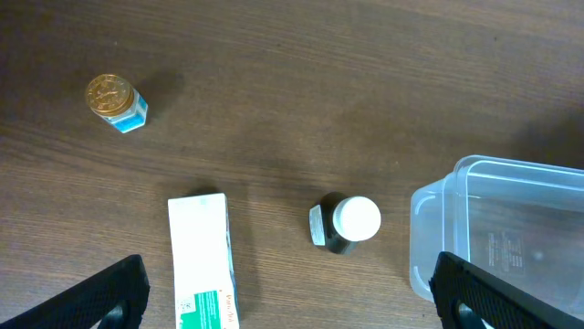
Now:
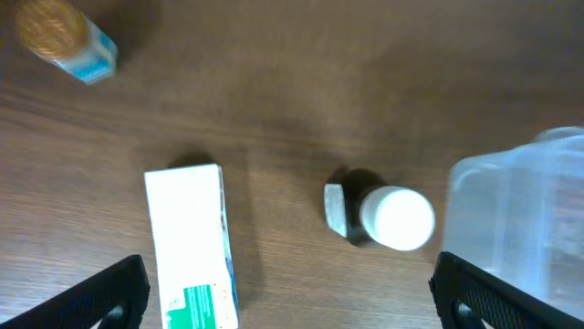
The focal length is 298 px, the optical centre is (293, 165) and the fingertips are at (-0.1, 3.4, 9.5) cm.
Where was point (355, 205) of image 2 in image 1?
[330, 216]
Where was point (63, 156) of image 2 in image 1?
[101, 190]
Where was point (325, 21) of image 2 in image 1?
[306, 86]
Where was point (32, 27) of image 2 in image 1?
[95, 94]
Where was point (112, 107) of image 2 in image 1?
[142, 151]
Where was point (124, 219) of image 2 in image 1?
[146, 241]
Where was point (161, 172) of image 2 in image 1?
[180, 199]
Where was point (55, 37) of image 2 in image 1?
[110, 101]
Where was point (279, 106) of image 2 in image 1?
[272, 150]
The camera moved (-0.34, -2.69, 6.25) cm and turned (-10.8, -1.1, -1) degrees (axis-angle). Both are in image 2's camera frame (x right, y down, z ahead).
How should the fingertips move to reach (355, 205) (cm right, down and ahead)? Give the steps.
In image 1: (330, 216)
Lens distortion: small
With the camera's turn undone = (330, 216) rotated by (10.8, 1.1, 1) degrees = (335, 160)
Disparity in y = 160 - 205 = -45 px
Pixels from centre = 160 - 165 = -5 px
Depth = (focal length * move down - pixels from centre * move ahead) / disparity = (298 * (-2.69) - (-5) * 6.25) / (-45) = (-801.62 - (-31.25)) / (-45) = -770.37 / (-45) = 17.1 cm
Right of the camera = (x - centre x) * depth / focal length = (355 - 293) * 17.1 / 298 = 3.6 cm
Down from the camera = (y - centre y) * depth / focal length = (205 - 165) * 17.1 / 298 = 2.3 cm
Offset = (right, down, depth) - fingertips = (3.6, 2.3, 17.1) - (-0.1, 3.4, 9.5) = (3.7, -1.1, 7.6) cm
Would closing now pinch that exact spot? no
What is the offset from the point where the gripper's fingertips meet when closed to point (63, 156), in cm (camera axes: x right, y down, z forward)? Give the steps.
In image 1: (101, 190)
Lens distortion: small
With the camera's turn undone = (101, 190) rotated by (10.8, 1.1, 1) degrees = (109, 130)
Disparity in x = 109 - 63 = 46 px
Pixels from centre = 109 - 293 = -184 px
Depth = (focal length * move right - pixels from centre * move ahead) / disparity = (298 * (-0.34) - (-184) * 6.25) / 46 = (-101.32 - (-1150)) / 46 = 1048.68 / 46 = 22.8 cm
Right of the camera ≈ -17.9 cm
Down from the camera ≈ -0.7 cm
Offset = (right, down, depth) - fingertips = (-17.9, -0.7, 22.8) - (-0.1, 3.4, 9.5) = (-17.8, -4.1, 13.3) cm
Would closing now pinch that exact spot? no
